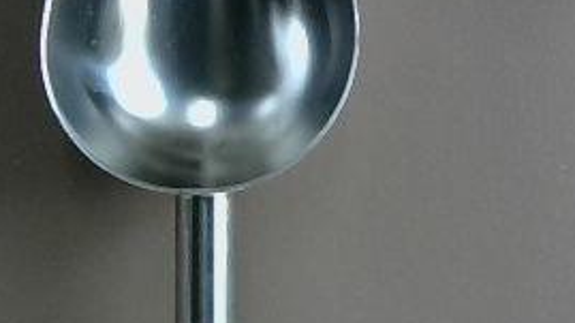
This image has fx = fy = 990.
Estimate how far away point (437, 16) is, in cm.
34.2
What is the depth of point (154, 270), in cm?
34.1
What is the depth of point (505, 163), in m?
0.343
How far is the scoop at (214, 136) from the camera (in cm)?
29.7
